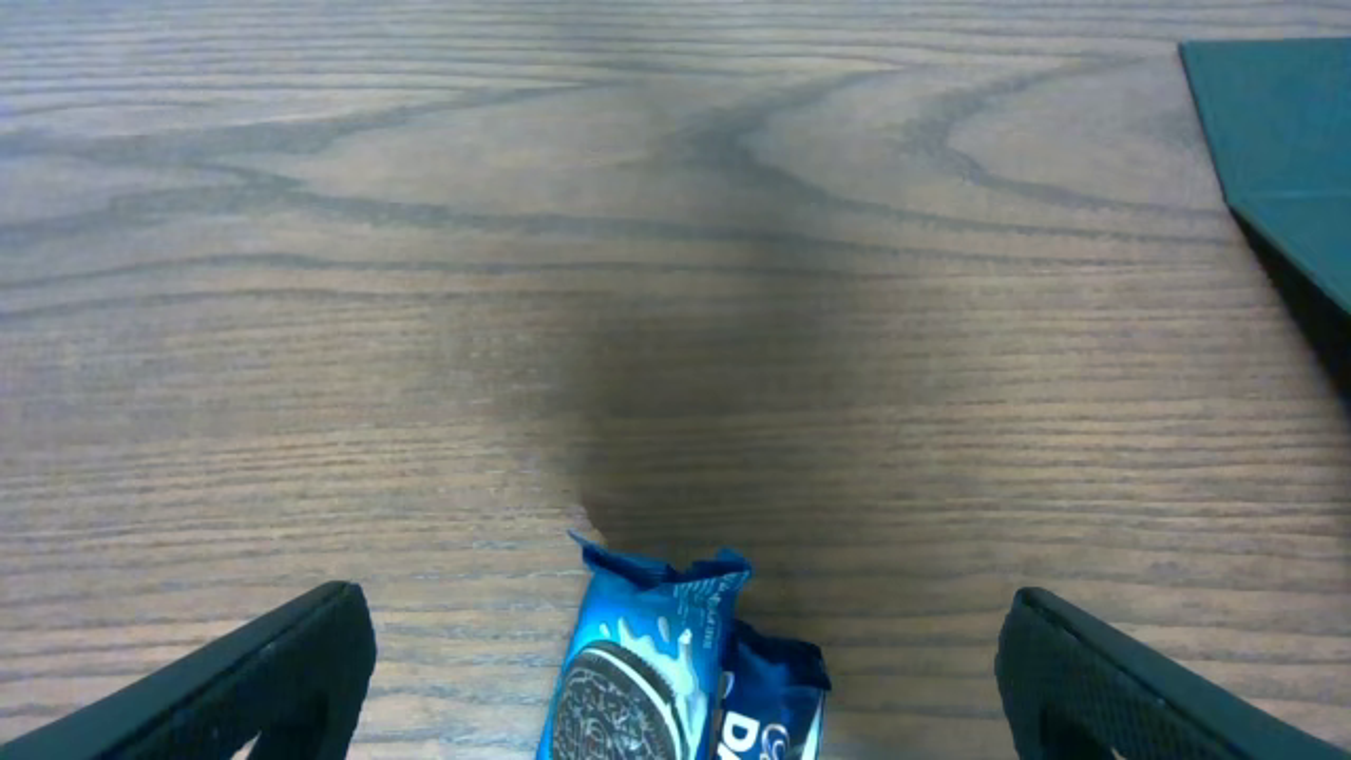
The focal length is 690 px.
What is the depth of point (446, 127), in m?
0.283
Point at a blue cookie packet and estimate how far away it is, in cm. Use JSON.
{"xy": [775, 687], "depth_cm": 19.5}
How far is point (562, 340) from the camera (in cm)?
25.3
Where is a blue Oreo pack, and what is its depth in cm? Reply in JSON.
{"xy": [636, 693], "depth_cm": 17.7}
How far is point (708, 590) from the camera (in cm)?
18.8
